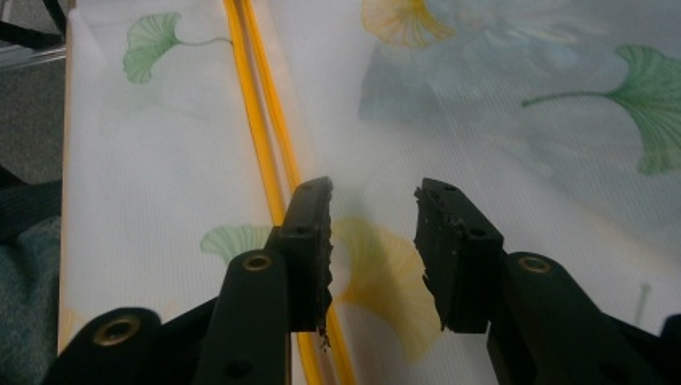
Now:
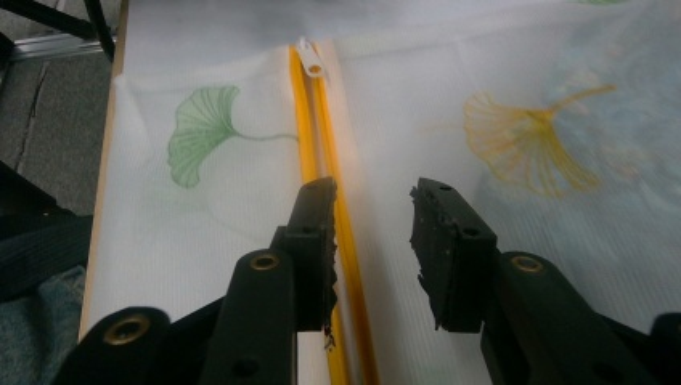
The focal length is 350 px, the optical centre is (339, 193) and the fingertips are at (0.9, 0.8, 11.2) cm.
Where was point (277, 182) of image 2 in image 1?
[217, 73]
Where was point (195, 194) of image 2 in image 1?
[149, 88]
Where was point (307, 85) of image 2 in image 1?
[236, 3]
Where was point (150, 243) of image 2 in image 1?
[114, 130]
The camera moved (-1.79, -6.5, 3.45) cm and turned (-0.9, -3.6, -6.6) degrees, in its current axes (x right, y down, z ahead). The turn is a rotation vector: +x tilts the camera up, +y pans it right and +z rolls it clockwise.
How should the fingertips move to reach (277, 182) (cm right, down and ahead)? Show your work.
Match in image 1: (217, 73)
Lens distortion: small
Corrected for the turn = (217, 73) rotated by (0.9, 3.6, 6.6) degrees = (255, 57)
Disparity in y = 57 - 182 = -125 px
Pixels from centre = 57 - 193 = -136 px
Depth = (focal length * move down - pixels from centre * move ahead) / disparity = (350 * (-6.5) - (-136) * 3.45) / (-125) = (-2275 - (-469.2)) / (-125) = -1805.8 / (-125) = 14.4 cm
Right of the camera = (x - centre x) * depth / focal length = (277 - 339) * 14.4 / 350 = -2.6 cm
Down from the camera = (y - centre y) * depth / focal length = (182 - 193) * 14.4 / 350 = -0.5 cm
Offset = (right, down, depth) - fingertips = (-2.6, -0.5, 14.4) - (0.9, 0.8, 11.2) = (-3.5, -1.3, 3.2) cm
Between the fingers? no
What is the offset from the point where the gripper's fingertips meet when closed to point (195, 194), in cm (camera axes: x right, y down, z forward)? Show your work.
Match in image 1: (149, 88)
Lens distortion: small
Corrected for the turn = (149, 88) rotated by (0.9, 3.6, 6.6) degrees = (189, 66)
Disparity in y = 66 - 194 = -128 px
Pixels from centre = 66 - 193 = -127 px
Depth = (focal length * move down - pixels from centre * move ahead) / disparity = (350 * (-6.5) - (-127) * 3.45) / (-128) = (-2275 - (-438.15)) / (-128) = -1836.85 / (-128) = 14.4 cm
Right of the camera = (x - centre x) * depth / focal length = (195 - 339) * 14.4 / 350 = -5.9 cm
Down from the camera = (y - centre y) * depth / focal length = (194 - 193) * 14.4 / 350 = 0.0 cm
Offset = (right, down, depth) - fingertips = (-5.9, 0.0, 14.4) - (0.9, 0.8, 11.2) = (-6.8, -0.8, 3.2) cm
Between the fingers? no
